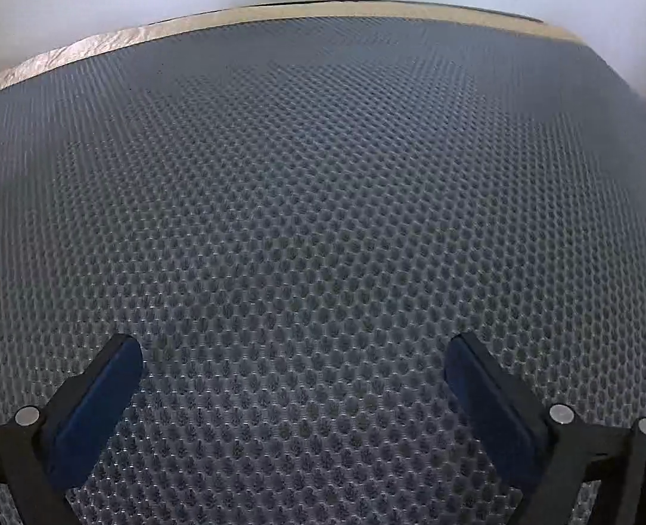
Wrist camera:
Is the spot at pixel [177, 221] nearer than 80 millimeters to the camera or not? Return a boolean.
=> false
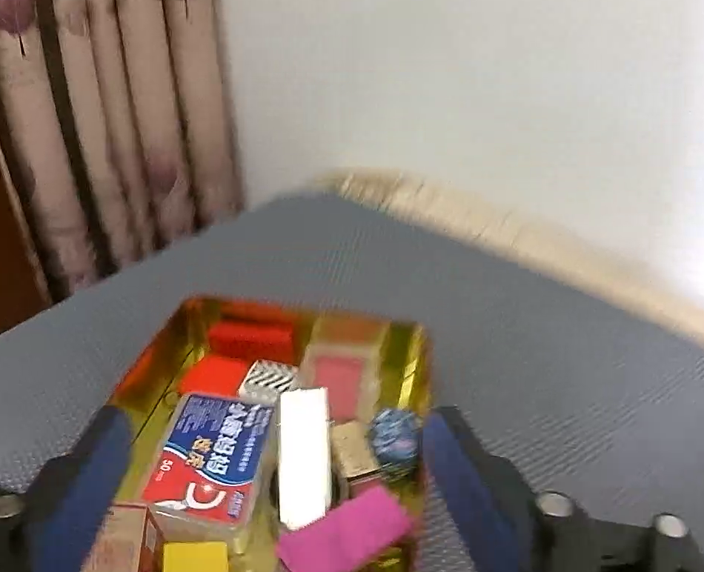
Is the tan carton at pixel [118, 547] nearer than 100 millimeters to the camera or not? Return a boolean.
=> false
